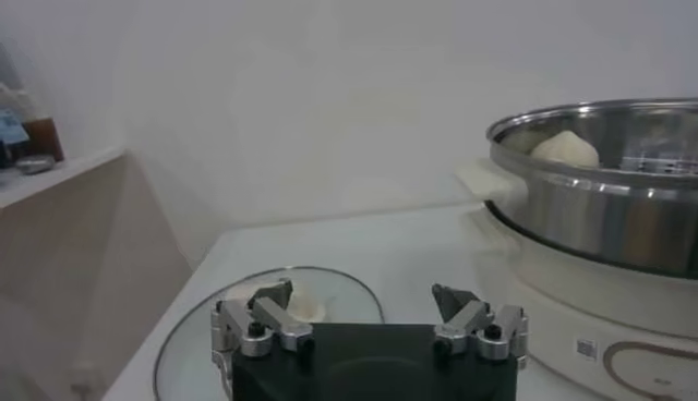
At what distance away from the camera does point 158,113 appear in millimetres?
708

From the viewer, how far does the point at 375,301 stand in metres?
0.501

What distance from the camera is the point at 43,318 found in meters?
0.934

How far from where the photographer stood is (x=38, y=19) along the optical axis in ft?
2.142

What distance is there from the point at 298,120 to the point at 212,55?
19.5 centimetres

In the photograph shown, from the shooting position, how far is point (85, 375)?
3.316 ft

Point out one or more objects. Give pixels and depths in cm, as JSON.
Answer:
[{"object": "bun", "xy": [564, 149], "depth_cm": 42.2}, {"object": "steamer", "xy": [611, 206], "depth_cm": 25.3}, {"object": "lid", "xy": [349, 300], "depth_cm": 51.1}]

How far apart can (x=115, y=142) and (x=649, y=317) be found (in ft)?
2.888

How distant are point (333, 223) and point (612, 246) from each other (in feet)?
1.727

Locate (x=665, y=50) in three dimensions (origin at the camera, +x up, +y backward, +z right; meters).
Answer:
(0.260, -0.610, 0.541)

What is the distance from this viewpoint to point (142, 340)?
37.31 inches

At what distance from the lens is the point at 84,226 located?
82.0cm

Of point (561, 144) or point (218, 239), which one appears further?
point (218, 239)

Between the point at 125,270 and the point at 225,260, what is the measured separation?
375mm

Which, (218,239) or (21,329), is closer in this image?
(218,239)

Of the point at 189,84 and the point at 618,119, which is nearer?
the point at 618,119

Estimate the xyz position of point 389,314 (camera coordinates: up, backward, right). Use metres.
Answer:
(-0.150, -0.478, 0.052)

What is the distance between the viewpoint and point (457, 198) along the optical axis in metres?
0.739
